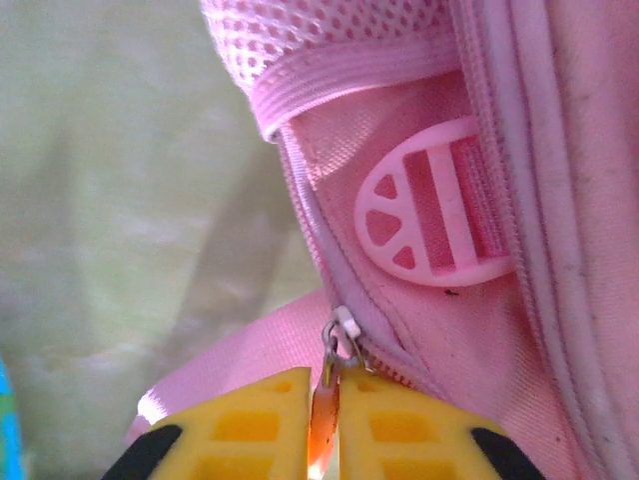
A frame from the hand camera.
Counting only the direction the gripper points, the bag at <455, 137> is ahead of the jaw tips by 2.0cm.
Aligning the fingers with the bag at <455, 137>, as seen in the wrist camera, takes a vertical move of 5.0cm up.
I need to move sideways to line up with the bag at <455, 137>, and the move is 2.9cm right.
